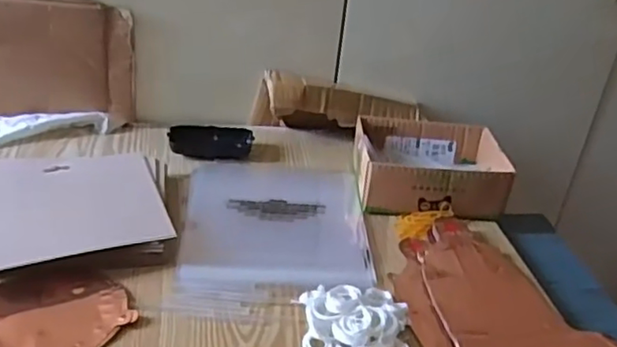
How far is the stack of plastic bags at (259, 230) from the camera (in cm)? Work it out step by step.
Opposite edges: (176, 253), (372, 253)
Physical size ≈ 22.1 cm
Size in the image = 372 − 176 = 196 px
Focal length ≈ 610 px
Distance = focal length × physical size ÷ size in the image = 610 × 22.1 ÷ 196 = 68.8 cm
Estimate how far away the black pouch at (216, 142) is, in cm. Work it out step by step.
Opposite edges: (167, 138), (254, 140)
Physical size ≈ 11.6 cm
Size in the image = √((254 − 167)² + (140 − 138)²) = 87 px
Distance = focal length × physical size ÷ size in the image = 610 × 11.6 ÷ 87 = 81.3 cm
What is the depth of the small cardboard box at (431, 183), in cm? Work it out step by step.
Opposite edges: (354, 162), (515, 172)
Physical size ≈ 20.7 cm
Size in the image = √((515 − 354)² + (172 − 162)²) = 161 px
Distance = focal length × physical size ÷ size in the image = 610 × 20.7 ÷ 161 = 78.4 cm
